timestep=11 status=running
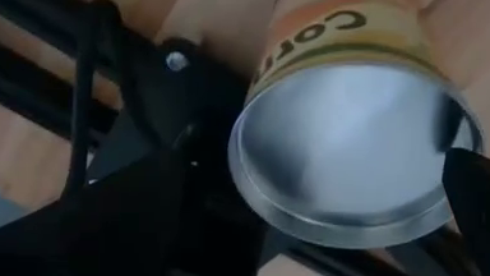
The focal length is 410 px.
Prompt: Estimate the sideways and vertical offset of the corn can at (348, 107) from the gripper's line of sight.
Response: Right: 6 mm; up: 16 mm

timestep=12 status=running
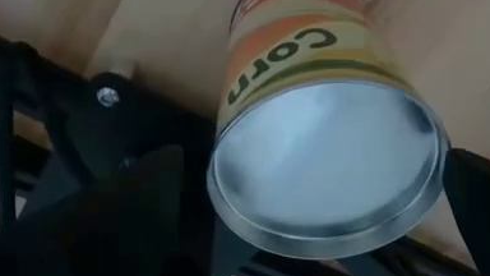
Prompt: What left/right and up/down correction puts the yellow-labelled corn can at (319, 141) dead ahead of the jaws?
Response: Left: 1 mm; up: 7 mm

